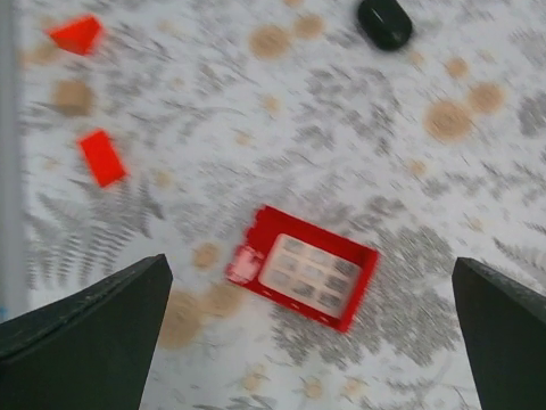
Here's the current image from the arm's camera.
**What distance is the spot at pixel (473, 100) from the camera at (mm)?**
around 413 millimetres

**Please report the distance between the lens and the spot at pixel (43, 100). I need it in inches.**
around 19.1 inches

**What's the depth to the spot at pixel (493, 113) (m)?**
around 0.406 metres

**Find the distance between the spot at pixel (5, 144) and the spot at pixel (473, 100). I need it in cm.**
around 43.9 centimetres

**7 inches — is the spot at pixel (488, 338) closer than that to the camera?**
yes

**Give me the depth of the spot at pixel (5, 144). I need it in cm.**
around 48.9 centimetres

